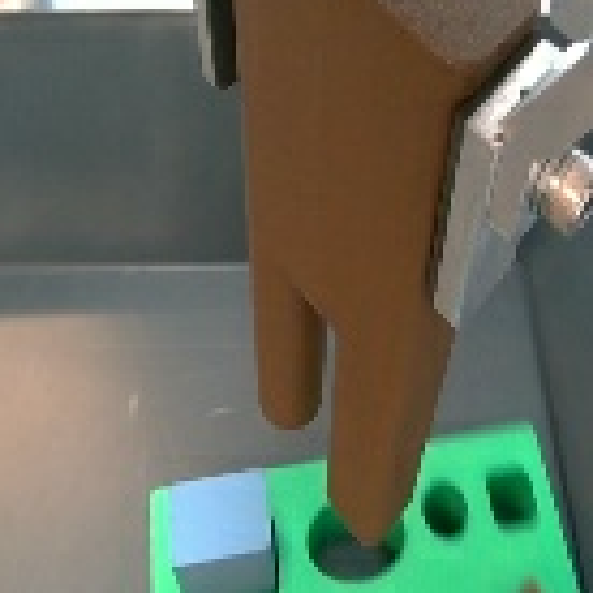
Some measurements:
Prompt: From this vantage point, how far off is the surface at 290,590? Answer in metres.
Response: about 0.366 metres

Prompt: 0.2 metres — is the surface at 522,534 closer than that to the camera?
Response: no

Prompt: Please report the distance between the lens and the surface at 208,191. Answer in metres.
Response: about 0.489 metres

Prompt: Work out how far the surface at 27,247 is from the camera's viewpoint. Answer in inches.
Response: about 20.3 inches

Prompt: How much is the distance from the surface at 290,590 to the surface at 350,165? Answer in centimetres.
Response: about 27.2 centimetres

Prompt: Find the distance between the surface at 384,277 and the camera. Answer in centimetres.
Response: about 14.0 centimetres

